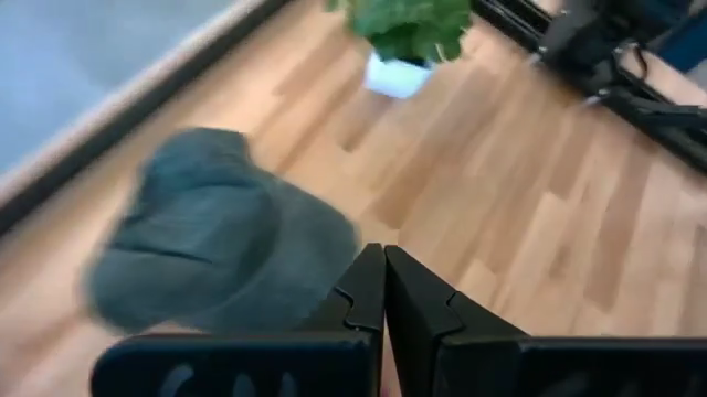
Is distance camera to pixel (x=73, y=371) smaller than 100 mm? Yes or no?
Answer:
No.
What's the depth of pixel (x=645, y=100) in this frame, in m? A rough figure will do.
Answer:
0.56
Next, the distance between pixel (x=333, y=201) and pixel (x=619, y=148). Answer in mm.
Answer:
458
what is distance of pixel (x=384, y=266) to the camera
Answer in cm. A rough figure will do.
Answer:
9
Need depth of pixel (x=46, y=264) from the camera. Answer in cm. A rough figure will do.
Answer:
30
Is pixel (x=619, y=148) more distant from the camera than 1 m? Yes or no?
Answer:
No.
